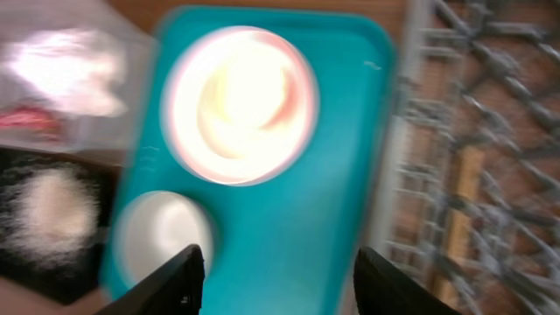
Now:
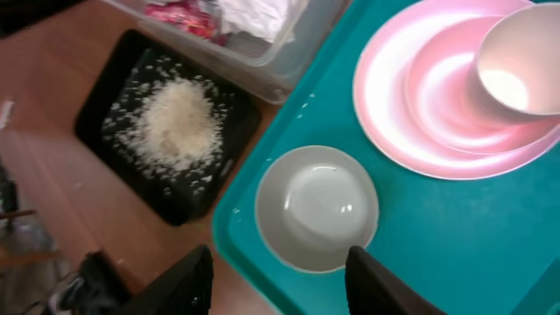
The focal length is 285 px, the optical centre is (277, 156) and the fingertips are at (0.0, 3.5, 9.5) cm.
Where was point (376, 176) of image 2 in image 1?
[215, 198]
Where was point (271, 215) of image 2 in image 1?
[144, 257]
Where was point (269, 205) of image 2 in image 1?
[140, 250]
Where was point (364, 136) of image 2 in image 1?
[188, 172]
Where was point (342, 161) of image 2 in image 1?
[175, 198]
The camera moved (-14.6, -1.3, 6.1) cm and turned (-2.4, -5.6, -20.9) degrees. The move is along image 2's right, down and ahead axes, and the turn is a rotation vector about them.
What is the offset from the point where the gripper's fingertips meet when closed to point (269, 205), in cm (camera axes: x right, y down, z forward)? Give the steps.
Same point in image 1: (140, 250)
Lens distortion: small
With the camera's turn undone = (140, 250) rotated by (2.4, 5.6, 20.9) degrees = (153, 186)
Parallax in x = 153 - 269 = -116 px
Pixels from centre = 153 - 277 = -124 px
Depth = (focal length · move right - pixels from centre · move ahead) / parallax = (285 · (-14.6) - (-124) · 6.1) / (-116) = (-4161 - (-756.4)) / (-116) = -3404.6 / (-116) = 29.3 cm
Right of the camera = (x - centre x) · depth / focal length = (269 - 277) · 29.3 / 285 = -0.8 cm
Down from the camera = (y - centre y) · depth / focal length = (205 - 156) · 29.3 / 285 = 5.0 cm
From the fingertips = (right, down, depth) - fingertips = (-0.8, 5.0, 29.3) - (0.0, 3.5, 9.5) = (-0.8, 1.5, 19.8) cm
Is that point where the fingertips would close? no
